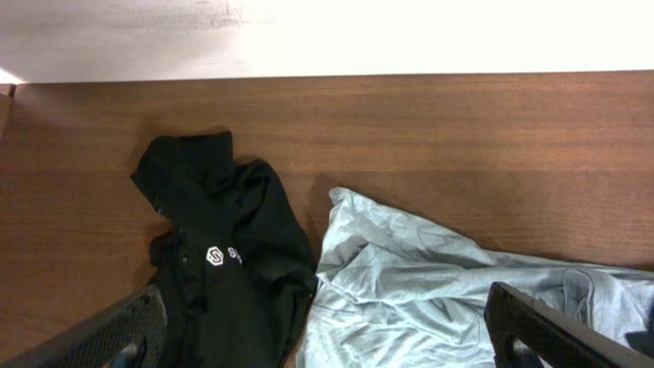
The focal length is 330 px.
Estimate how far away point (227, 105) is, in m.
0.506
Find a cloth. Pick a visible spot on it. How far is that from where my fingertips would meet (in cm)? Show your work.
Where the fingertips would meet: pixel (324, 301), depth ~ 9.5 cm
Cloth: pixel (235, 277), depth ~ 37.9 cm
Forward = object depth - fingertip depth = 37.9 - 9.5 = 28.4 cm
Right of the fingertips ~ -10.5 cm
Down from the fingertips ~ 7.3 cm
Distance = sqrt(forward**2 + right**2 + down**2) = sqrt(28.4**2 + (-10.5)**2 + 7.3**2) = 31.1 cm
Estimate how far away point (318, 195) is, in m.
0.461
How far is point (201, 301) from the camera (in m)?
0.398
